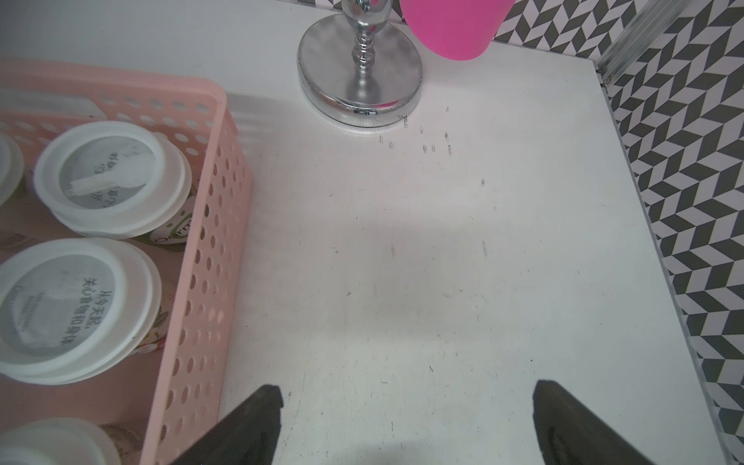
The forward distance from the fingertips along the tool axis to the broad white lid at [122, 212] is 80 millimeters.
Horizontally, the broad white lid at [122, 212] is offset from the gripper to the left.
Depth-wise, along the approach, the yogurt cup at [83, 315] lies in front of the fingers by 47 millimeters.
The forward offset of the basket at [179, 107] from the gripper's fingertips along the approach axis is 143 millimeters.
Aligning the TCP with the yogurt cup at [83, 315] requires a shift to the left.
